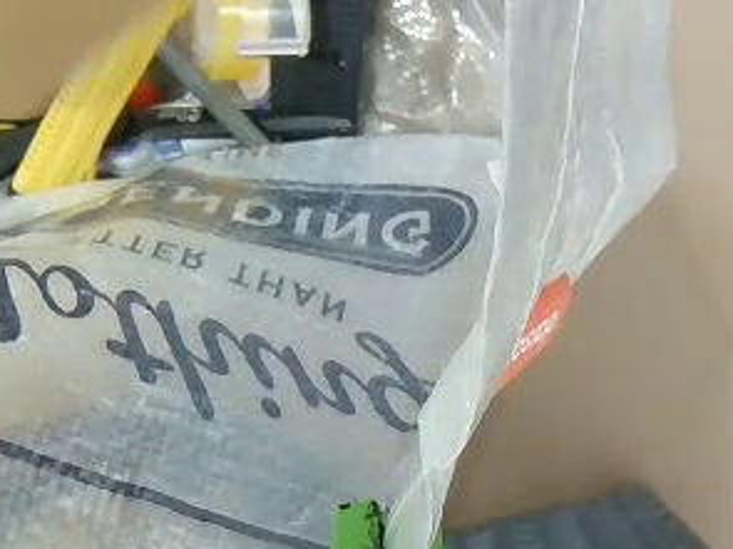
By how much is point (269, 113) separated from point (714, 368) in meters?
0.212

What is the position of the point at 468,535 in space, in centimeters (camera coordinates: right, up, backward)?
(4.4, -10.9, -36.9)

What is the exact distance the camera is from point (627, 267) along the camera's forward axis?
36.5cm

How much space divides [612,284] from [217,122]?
0.564ft

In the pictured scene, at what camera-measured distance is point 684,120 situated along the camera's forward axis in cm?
35.8

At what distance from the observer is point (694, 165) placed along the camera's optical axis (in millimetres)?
359

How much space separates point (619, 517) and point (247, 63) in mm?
223

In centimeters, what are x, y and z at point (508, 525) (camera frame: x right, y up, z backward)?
(6.1, -10.5, -36.7)

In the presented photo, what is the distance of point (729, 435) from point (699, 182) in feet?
0.358

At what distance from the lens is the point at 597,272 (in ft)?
1.200

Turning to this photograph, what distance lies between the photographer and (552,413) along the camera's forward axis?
371 millimetres

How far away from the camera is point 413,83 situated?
0.348m

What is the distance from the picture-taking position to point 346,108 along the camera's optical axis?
32.8 cm

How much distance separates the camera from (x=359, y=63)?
12.82 inches

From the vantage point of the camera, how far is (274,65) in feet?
1.063

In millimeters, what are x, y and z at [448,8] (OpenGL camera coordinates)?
(33, 105, -346)
